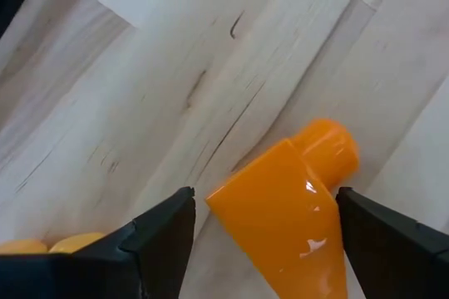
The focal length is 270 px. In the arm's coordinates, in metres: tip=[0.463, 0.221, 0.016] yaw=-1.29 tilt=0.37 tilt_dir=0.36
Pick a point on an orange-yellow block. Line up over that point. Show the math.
Orange-yellow block: pixel (293, 203)
Going straight down, the gripper lands at: (266, 199)
Gap right in the picture ≈ 0.009 m
Gap up in the picture ≈ 0.000 m
Picture right, in the arm's axes = (cos(yaw), sin(yaw)) = (cos(-1.29), sin(-1.29)) = (0.277, -0.961)
Picture up, in the arm's axes = (-sin(yaw), cos(yaw)) = (0.961, 0.277)
Move = gap right × picture right + gap up × picture up = 0.009 × (0.277, -0.961) + 0.000 × (0.961, 0.277) = (0.002, -0.009) m
Target = tip + move = (0.463, 0.221) + (0.002, -0.009) = (0.465, 0.212) m
Distance to move = √(0.002² + (-0.009)²) = 0.009 m
Lined up already (within 0.02 m)? 0.009 < 0.02, so yes
